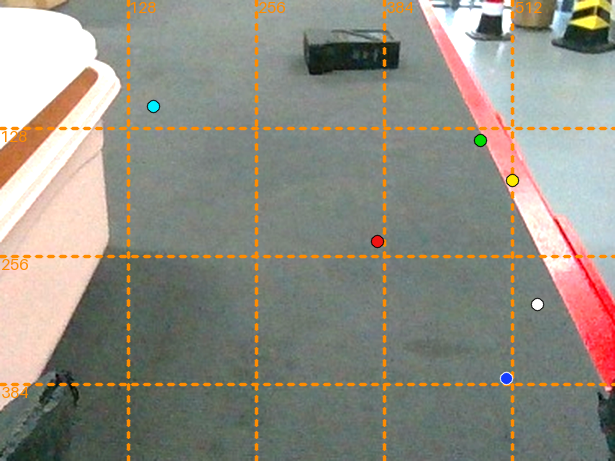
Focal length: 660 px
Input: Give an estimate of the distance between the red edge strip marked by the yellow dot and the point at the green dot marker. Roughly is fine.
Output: 0.10 m
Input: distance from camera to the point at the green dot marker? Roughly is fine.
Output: 0.77 m
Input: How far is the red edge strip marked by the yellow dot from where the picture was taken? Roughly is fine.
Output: 0.68 m
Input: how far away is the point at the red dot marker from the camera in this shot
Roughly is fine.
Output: 0.56 m
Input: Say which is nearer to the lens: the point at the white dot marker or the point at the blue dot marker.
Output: the point at the blue dot marker
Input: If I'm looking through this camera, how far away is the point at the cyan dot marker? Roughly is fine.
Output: 0.84 m
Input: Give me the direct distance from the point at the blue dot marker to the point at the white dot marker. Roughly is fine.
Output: 0.09 m
